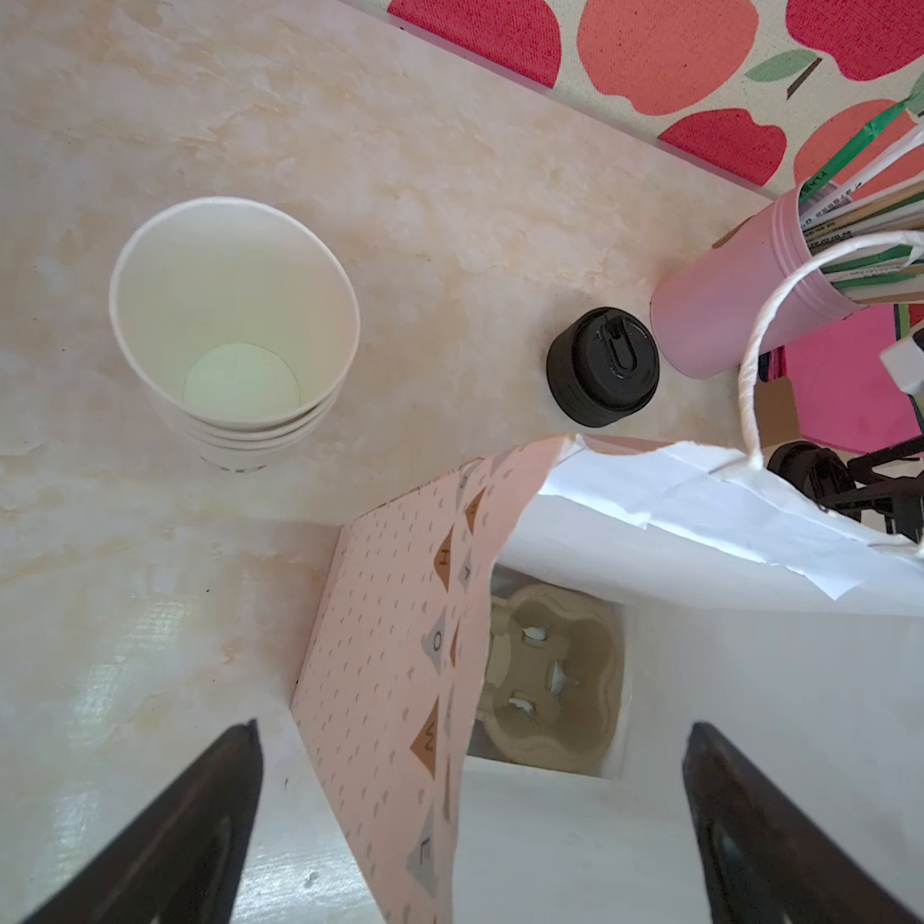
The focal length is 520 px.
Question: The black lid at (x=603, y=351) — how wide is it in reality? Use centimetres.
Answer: 9.0 cm.

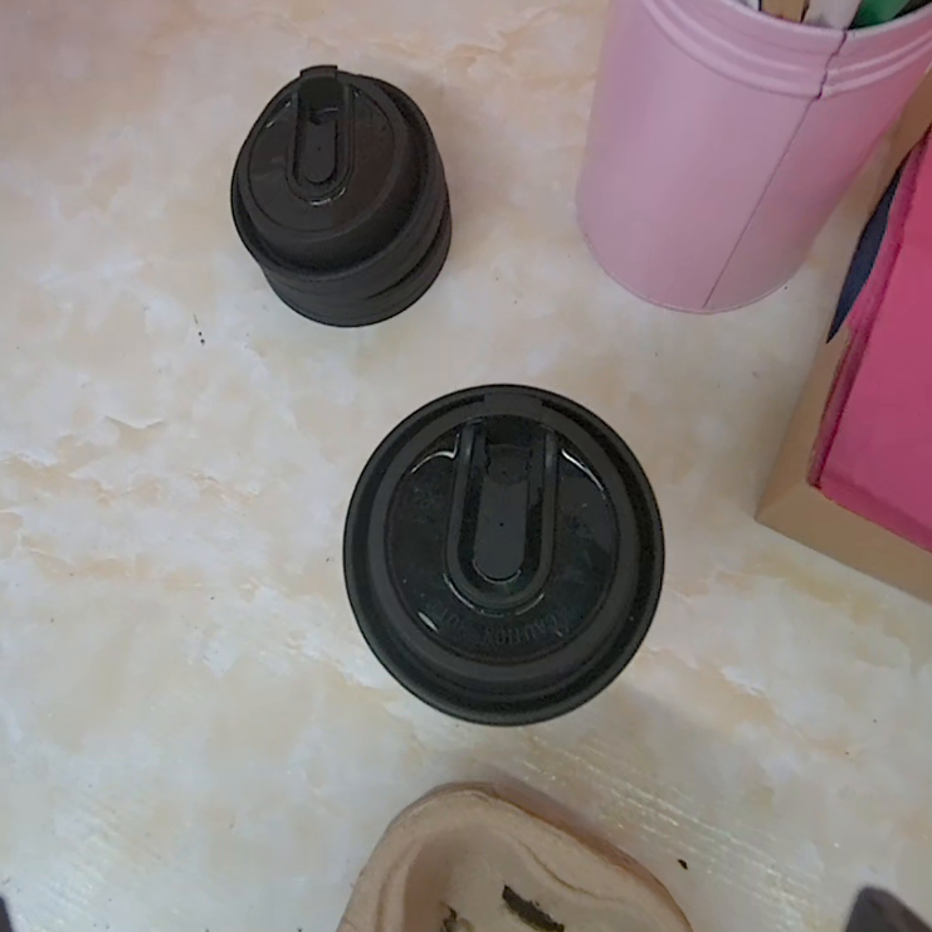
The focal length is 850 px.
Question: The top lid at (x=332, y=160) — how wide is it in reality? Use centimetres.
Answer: 7.4 cm.

